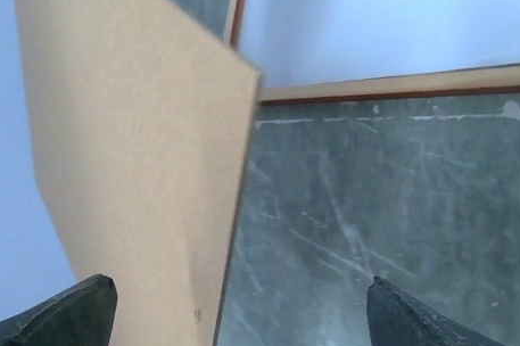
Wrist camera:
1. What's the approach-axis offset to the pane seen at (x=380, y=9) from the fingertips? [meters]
0.386 m
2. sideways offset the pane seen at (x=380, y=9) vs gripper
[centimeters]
Right by 12.1 cm
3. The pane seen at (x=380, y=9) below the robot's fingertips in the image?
No
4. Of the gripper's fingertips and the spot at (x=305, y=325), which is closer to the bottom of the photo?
The spot at (x=305, y=325)
